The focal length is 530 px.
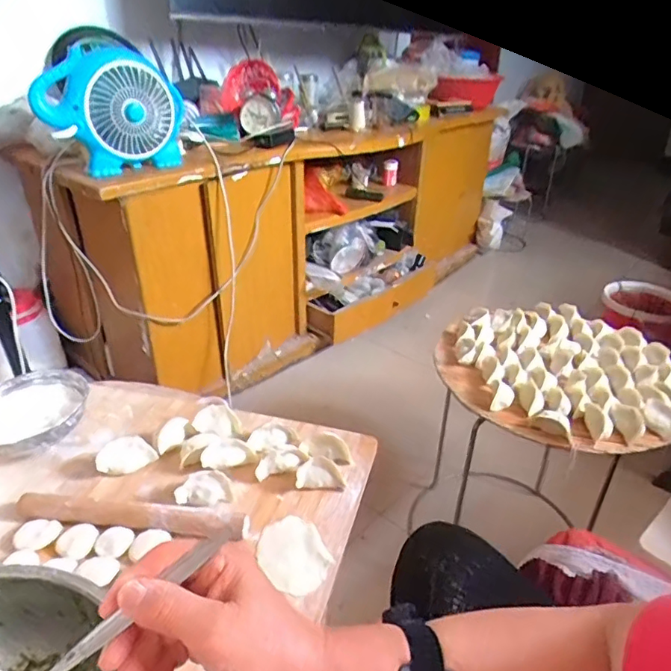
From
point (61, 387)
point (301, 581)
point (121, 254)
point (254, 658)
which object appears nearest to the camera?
point (254, 658)

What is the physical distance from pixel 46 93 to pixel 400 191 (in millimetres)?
1228

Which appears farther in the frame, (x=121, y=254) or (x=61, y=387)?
(x=121, y=254)

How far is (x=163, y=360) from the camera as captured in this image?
1337 mm

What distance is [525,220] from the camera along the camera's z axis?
8.858 ft

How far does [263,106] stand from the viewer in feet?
4.666

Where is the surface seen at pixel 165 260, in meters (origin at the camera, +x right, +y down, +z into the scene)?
(-0.410, -0.181, 1.274)

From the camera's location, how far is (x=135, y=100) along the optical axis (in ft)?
3.653

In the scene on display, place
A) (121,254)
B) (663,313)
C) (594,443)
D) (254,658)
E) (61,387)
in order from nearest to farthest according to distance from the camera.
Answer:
(254,658) → (61,387) → (594,443) → (121,254) → (663,313)

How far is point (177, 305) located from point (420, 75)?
1.199 meters

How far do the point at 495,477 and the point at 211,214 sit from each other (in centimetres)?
95.0

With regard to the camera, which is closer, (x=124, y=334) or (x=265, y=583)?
(x=265, y=583)

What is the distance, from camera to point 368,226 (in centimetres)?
187.3

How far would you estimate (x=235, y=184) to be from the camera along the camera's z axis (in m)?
1.339

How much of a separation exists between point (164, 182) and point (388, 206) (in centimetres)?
93.5

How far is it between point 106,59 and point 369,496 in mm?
1047

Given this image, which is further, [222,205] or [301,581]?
[222,205]

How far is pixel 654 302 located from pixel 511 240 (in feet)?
3.804

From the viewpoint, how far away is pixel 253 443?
649 mm

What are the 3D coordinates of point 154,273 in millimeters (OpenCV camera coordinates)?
(-436, -148, 1269)

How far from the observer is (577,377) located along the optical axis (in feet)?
2.936

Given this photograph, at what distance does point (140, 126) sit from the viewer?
1.127 meters

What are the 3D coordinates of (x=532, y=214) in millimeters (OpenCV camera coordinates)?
(1006, -616, 2696)
